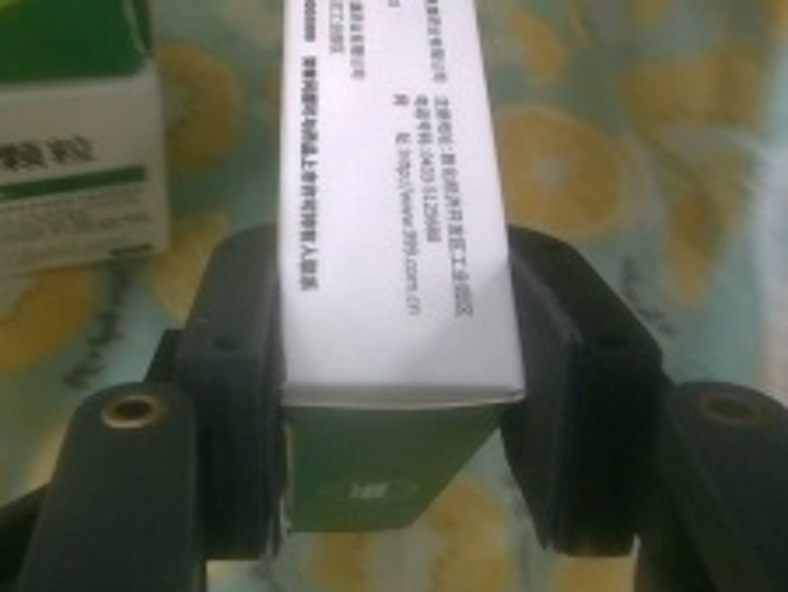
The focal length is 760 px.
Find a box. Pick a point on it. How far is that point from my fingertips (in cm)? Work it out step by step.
Where the fingertips would meet: at (380, 292), depth ≈ 11.4 cm
Box: at (394, 267), depth ≈ 8.2 cm
Forward = object depth - fingertip depth = 8.2 - 11.4 = -3.2 cm
Right of the fingertips ≈ -0.1 cm
Down from the fingertips ≈ -0.5 cm
Total distance = √(forward² + right² + down²) = √((-3.2)² + (-0.1)² + (-0.5)²) = 3.2 cm
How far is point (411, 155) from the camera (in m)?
0.089
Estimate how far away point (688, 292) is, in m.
0.220
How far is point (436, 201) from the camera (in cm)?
8.6
